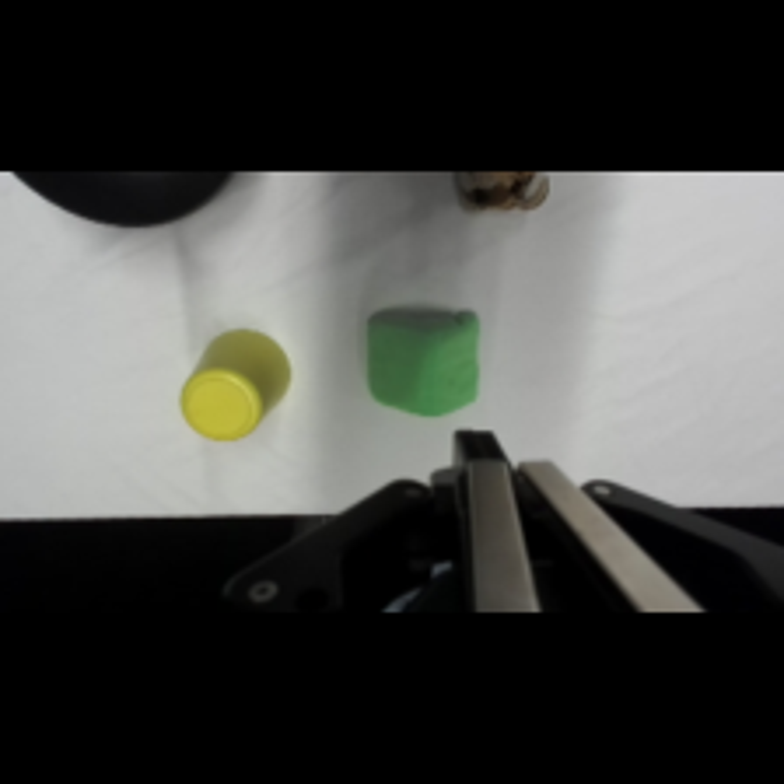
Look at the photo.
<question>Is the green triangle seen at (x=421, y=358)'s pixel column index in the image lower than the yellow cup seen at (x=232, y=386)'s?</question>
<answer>no</answer>
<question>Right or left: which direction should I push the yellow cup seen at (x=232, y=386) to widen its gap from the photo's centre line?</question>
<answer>left</answer>
